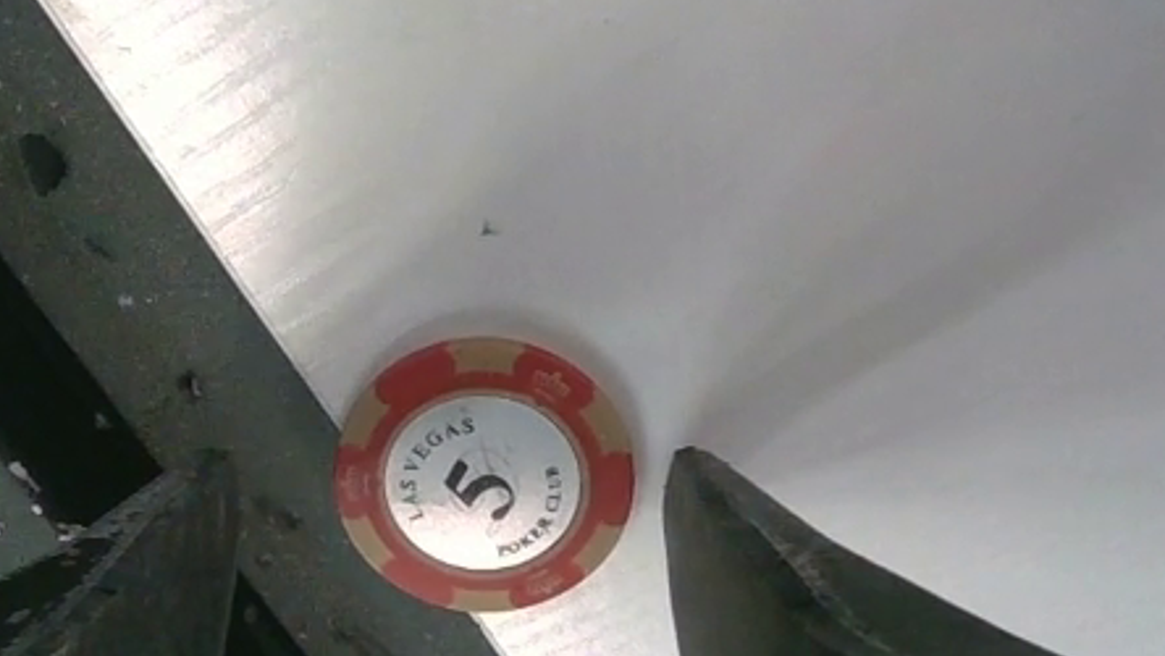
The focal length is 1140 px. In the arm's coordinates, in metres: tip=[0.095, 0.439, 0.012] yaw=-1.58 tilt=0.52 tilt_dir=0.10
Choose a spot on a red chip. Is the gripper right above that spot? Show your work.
Red chip: at (489, 484)
Going straight down, the gripper lands at: (453, 460)
Offset right in the image ≈ 0.005 m
Offset up in the image ≈ -0.003 m
Image right, in the arm's axes = (cos(yaw), sin(yaw)) = (cos(-1.58), sin(-1.58)) = (-0.009, -1.000)
Image up, in the arm's axes = (-sin(yaw), cos(yaw)) = (1.000, -0.009)
Move = offset right × image right + offset up × image up = 0.005 × (-0.009, -1.000) + (-0.003) × (1.000, -0.009) = (-0.003, -0.005) m
New position = tip + move = (0.095, 0.439) + (-0.003, -0.005) = (0.092, 0.434) m
Distance to move = √((-0.003)² + (-0.005)²) = 0.006 m
Lined up (within 0.02 m)? 0.006 < 0.02, so yes
